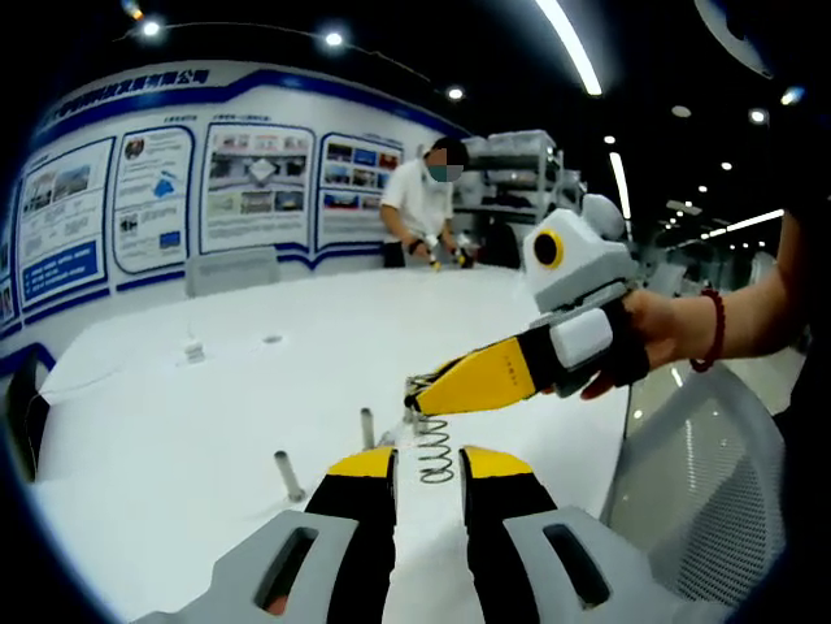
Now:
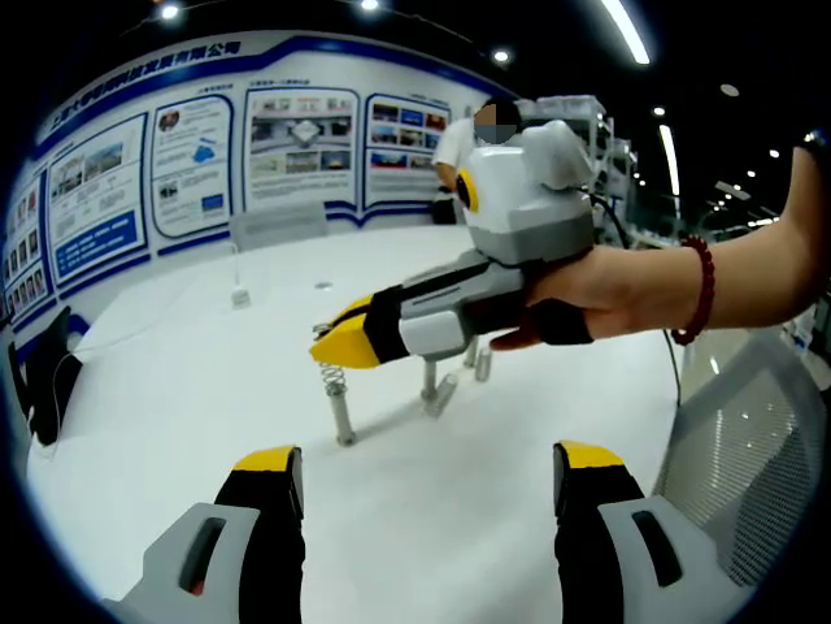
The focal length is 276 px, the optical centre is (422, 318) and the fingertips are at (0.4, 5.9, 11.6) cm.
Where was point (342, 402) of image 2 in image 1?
[287, 465]
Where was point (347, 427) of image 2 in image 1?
[295, 485]
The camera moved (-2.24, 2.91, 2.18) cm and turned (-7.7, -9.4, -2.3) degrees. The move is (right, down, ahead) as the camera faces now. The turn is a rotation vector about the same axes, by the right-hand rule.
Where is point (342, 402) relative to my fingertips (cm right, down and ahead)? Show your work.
In image 1: (287, 465)
Lens distortion: too large to triangulate
Depth ~ 18.7 cm
Right of the camera ~ -5.8 cm
Down from the camera ~ 6.1 cm
From the fingertips = (right, down, depth) - fingertips = (-5.8, 6.1, 18.7) - (0.4, 5.9, 11.6) = (-6.2, 0.2, 7.1) cm
Between the fingers? no
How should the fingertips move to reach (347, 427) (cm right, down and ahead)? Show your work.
In image 1: (295, 485)
Lens distortion: too large to triangulate
Depth ~ 20.0 cm
Right of the camera ~ -5.9 cm
Down from the camera ~ 8.6 cm
From the fingertips = (right, down, depth) - fingertips = (-5.9, 8.6, 20.0) - (0.4, 5.9, 11.6) = (-6.3, 2.7, 8.4) cm
Between the fingers? no
